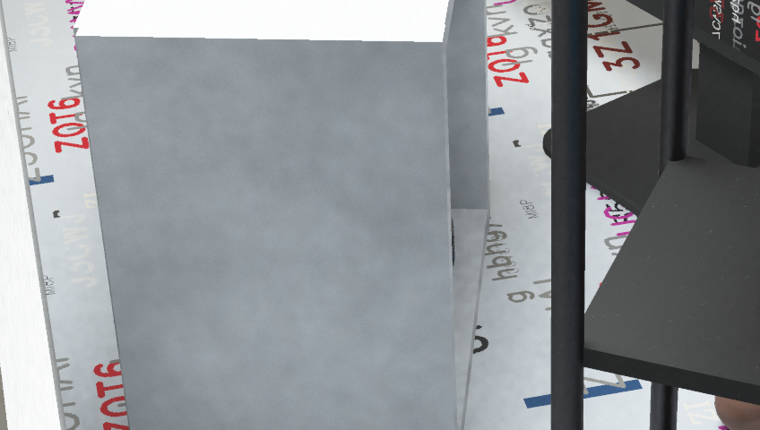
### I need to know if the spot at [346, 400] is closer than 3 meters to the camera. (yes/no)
Yes

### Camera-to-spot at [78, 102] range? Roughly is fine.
1.7 meters

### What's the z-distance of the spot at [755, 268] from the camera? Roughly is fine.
1.1 meters

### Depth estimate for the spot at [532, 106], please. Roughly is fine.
1.7 meters

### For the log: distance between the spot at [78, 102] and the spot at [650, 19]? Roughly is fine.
0.5 meters

